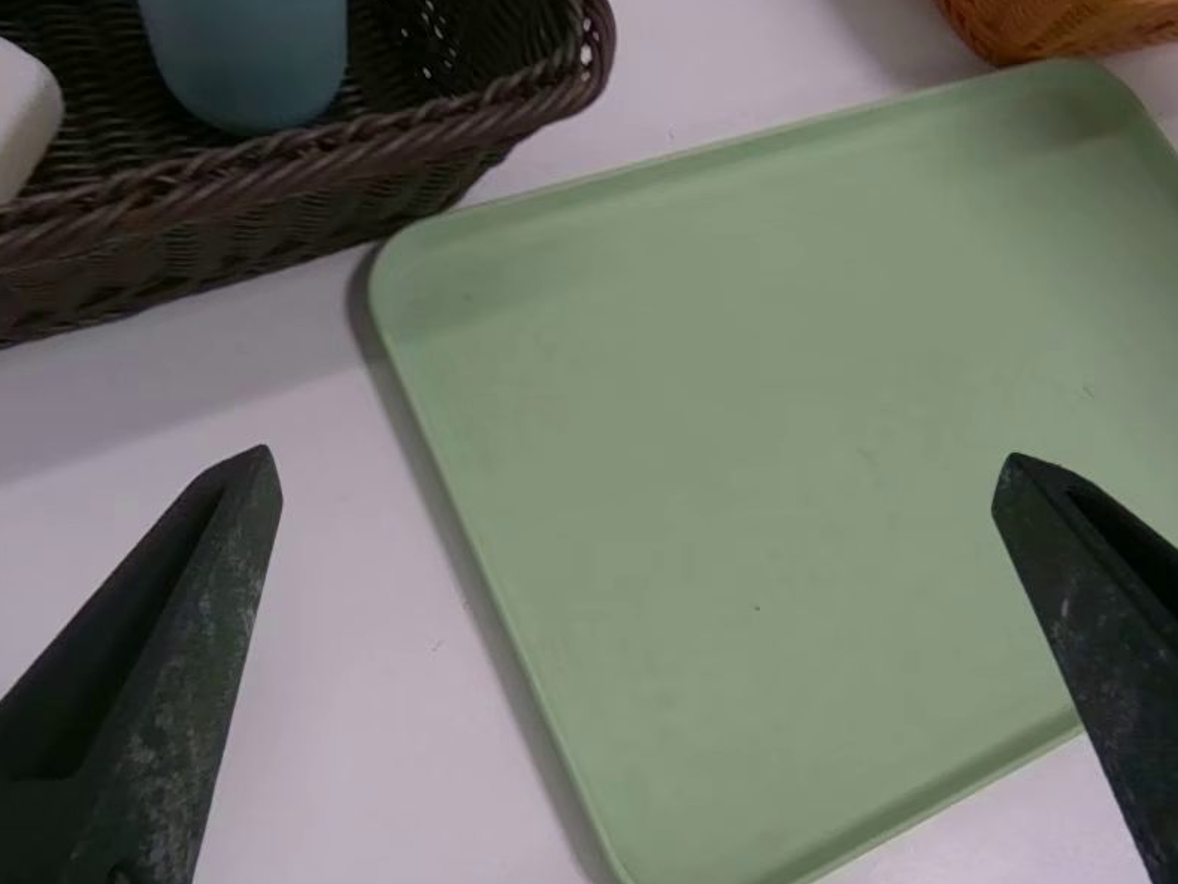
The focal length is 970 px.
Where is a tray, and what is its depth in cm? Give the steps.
Pixel: (738, 344)
Edge pixels: (718, 147), (1048, 746)
Size in pixels = sqrt((1048 - 718)^2 + (746 - 147)^2) = 684 px
True size: about 27.0 cm
Distance = focal length * true size / size in pixels = 970 * 27.0 / 684 = 38.3 cm
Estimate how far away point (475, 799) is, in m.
0.307
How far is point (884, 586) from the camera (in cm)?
35.4
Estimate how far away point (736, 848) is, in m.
0.312
